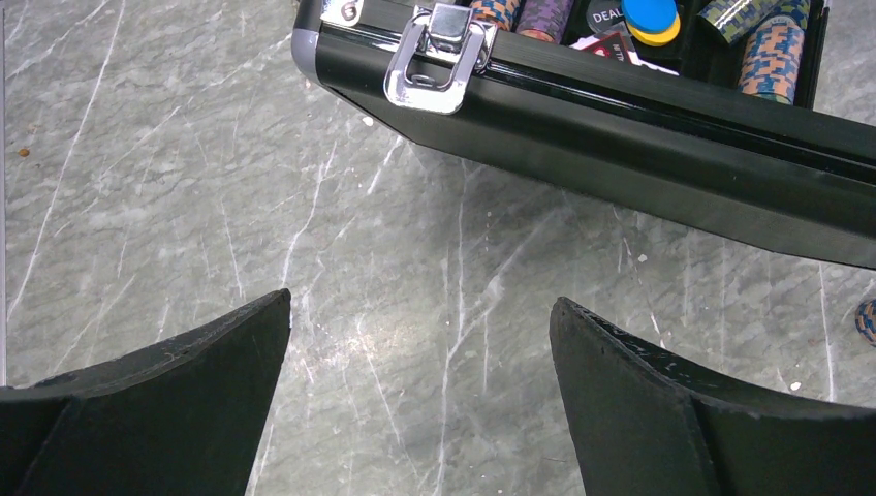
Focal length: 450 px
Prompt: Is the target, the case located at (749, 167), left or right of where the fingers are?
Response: right

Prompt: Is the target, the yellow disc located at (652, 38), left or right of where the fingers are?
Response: right

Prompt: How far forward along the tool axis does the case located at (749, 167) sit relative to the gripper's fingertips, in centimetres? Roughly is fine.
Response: 2

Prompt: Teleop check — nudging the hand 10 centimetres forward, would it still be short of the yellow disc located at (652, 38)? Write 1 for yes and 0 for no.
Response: 1

